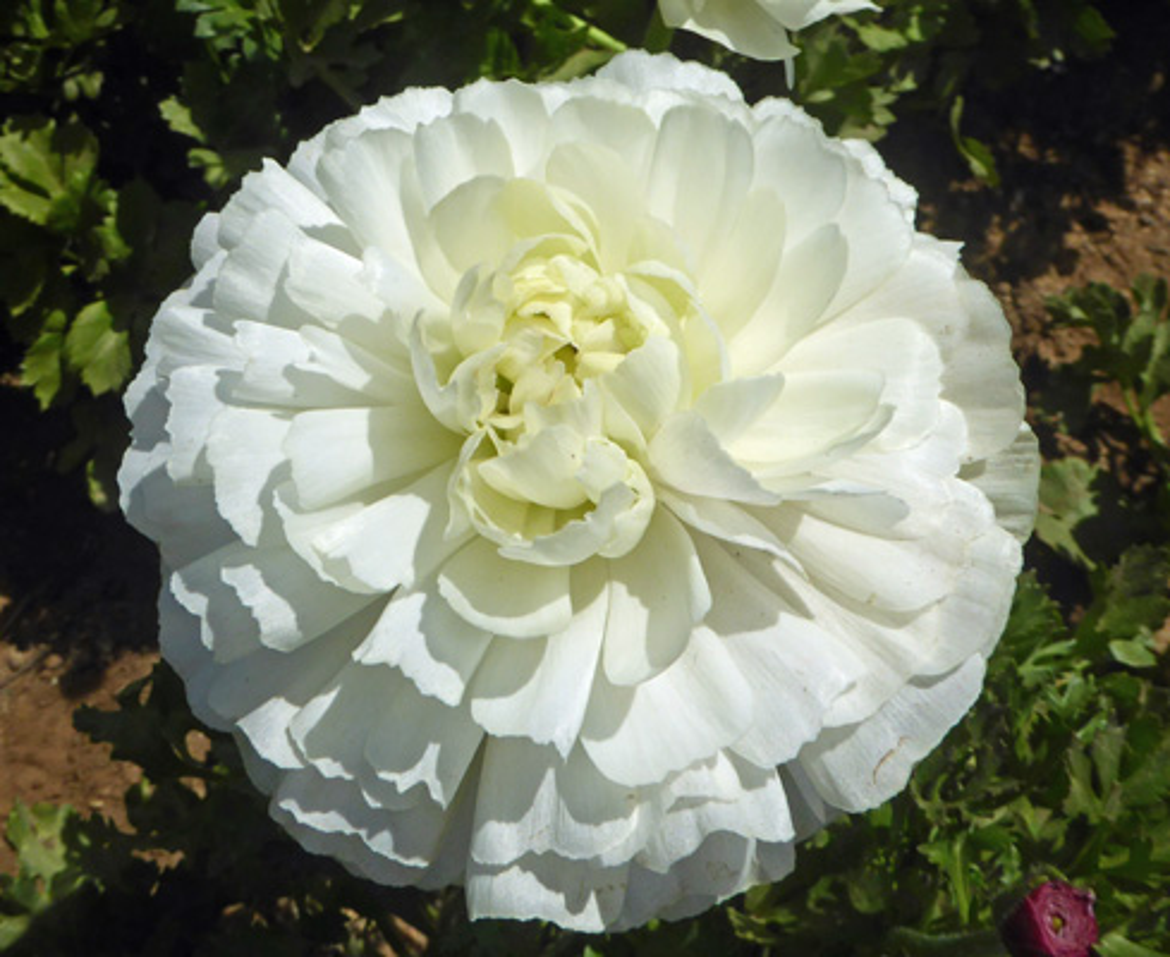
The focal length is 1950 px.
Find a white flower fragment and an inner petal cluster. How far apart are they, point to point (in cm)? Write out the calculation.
White flower fragment: pixel (580, 491), depth: about 23.5 cm
Inner petal cluster: pixel (549, 383), depth: about 23.5 cm
Offset in the image plane: about 1.3 cm
Depth offset = 23.5 - 23.5 = 0.0 cm
Total distance = sqrt(offset in the image plane^2 + depth offset^2) = sqrt(1.3^2 + 0.0^2) = 1.3 cm
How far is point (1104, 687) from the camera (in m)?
0.329
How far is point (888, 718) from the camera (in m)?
0.242
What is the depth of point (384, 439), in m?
0.240
